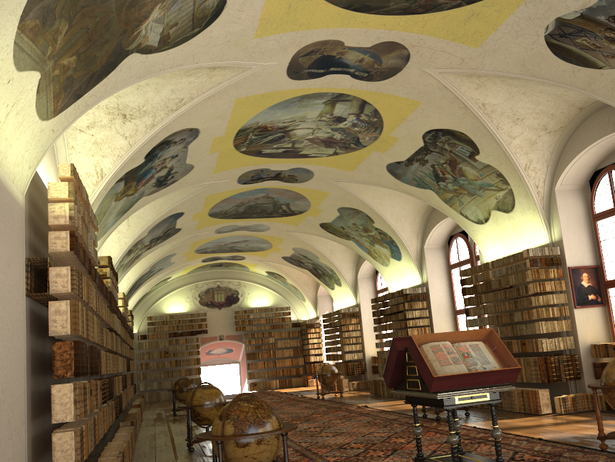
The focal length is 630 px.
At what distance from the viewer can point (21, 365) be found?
25.0ft

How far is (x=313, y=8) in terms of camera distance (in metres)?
10.4

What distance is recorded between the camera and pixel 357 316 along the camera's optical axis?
30.0 m

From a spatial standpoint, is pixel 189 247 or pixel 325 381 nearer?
pixel 325 381

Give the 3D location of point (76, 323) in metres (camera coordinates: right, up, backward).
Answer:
(-3.13, -1.25, -8.63)

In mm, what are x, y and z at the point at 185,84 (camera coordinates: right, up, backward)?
(-2267, 2727, -11897)

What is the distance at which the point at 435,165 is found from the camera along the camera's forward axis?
55.9 ft

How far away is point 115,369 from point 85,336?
751cm

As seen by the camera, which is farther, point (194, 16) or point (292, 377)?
point (292, 377)

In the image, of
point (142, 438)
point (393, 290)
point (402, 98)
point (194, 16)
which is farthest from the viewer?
point (393, 290)

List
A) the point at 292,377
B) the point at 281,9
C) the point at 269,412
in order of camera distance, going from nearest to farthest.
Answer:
the point at 269,412 < the point at 281,9 < the point at 292,377

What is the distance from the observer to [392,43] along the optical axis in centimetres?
1200

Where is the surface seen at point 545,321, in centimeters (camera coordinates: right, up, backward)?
(598, -227, -1568)

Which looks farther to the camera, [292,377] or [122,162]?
[292,377]

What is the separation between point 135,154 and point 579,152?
387 inches

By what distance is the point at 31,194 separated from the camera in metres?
9.42

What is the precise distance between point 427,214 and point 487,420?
9409 mm

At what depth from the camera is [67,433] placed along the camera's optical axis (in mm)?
8240

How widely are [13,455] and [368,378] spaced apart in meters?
23.6

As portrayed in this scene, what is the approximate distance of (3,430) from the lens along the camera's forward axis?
6585mm

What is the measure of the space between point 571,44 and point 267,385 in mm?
29366

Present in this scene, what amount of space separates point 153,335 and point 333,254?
1306 centimetres

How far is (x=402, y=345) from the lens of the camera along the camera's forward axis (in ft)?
29.7
